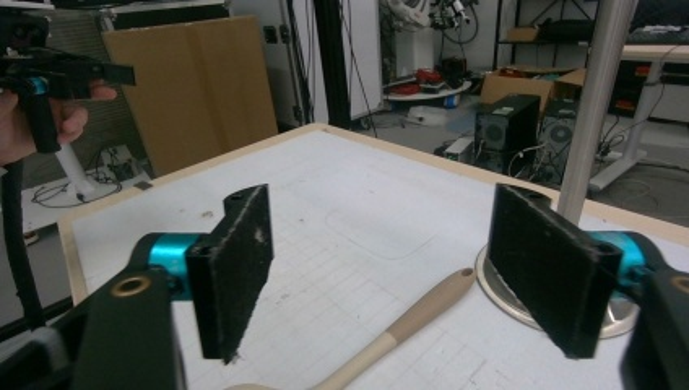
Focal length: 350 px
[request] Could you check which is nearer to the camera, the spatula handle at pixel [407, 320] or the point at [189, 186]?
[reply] The spatula handle at pixel [407, 320] is closest.
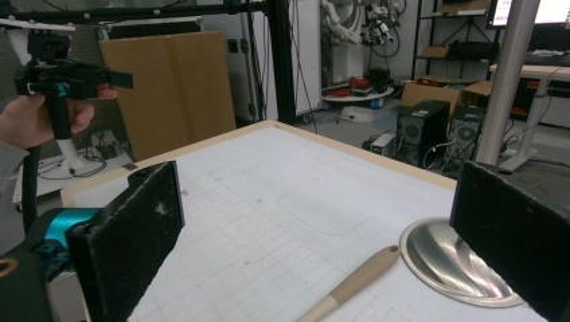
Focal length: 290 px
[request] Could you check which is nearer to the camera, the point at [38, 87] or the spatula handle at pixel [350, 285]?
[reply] The spatula handle at pixel [350, 285] is closest.
